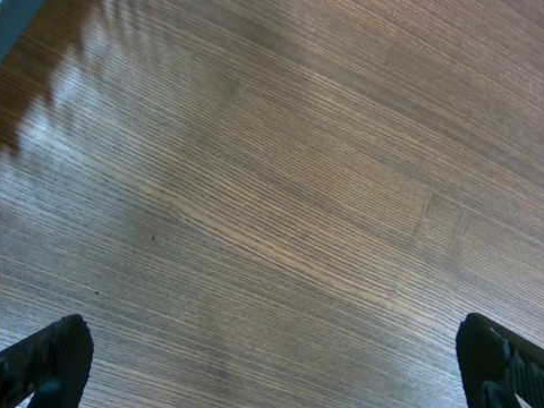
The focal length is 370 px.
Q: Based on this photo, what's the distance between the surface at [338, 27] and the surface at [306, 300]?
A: about 20.0 cm
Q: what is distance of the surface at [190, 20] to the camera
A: about 24.9 cm
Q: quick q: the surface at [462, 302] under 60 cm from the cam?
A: yes
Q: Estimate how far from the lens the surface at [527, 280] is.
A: about 28.6 cm
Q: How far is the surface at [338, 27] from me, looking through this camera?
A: about 27.4 cm
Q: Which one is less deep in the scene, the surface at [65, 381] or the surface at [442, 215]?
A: the surface at [65, 381]
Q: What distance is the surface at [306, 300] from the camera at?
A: about 24.5 cm
